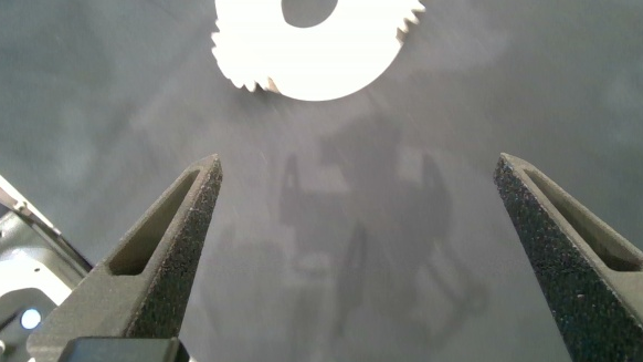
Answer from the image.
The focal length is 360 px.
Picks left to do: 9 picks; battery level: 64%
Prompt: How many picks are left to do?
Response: 9 picks

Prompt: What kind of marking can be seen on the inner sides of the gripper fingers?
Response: Light speckles

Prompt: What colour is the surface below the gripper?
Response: Dark grey

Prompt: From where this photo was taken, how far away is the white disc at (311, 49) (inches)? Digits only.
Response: 10.6

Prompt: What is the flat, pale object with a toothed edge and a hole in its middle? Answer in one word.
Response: Gear

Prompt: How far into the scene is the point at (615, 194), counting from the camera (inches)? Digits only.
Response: 10.1

